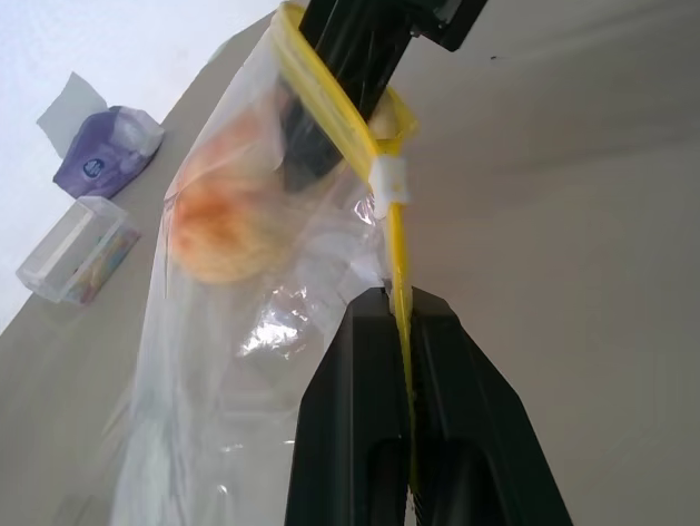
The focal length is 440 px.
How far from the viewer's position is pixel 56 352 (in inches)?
15.26

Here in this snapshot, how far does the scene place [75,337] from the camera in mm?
384

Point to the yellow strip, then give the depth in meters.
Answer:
[397,246], 0.082 meters

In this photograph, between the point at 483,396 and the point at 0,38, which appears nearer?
the point at 483,396

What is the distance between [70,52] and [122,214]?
537 millimetres

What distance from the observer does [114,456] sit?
22.5 centimetres

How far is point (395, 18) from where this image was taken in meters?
0.118

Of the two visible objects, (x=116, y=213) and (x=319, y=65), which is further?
(x=116, y=213)

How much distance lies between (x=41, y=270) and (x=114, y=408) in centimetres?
28.8

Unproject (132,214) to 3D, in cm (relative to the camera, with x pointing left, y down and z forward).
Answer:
(24.6, -5.5, 49.6)

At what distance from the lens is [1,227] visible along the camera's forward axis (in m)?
0.709

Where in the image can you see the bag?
(235, 363)

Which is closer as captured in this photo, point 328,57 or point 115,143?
point 328,57

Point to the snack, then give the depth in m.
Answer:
(223, 225), 0.155 m

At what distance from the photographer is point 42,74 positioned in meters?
0.741

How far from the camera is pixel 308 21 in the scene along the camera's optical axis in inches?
4.74

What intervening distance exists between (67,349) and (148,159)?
0.976ft

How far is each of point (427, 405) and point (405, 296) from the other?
2.1cm

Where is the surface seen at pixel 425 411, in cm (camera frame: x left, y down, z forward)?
(-1.1, 2.2, 6.5)

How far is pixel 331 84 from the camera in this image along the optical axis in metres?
0.109
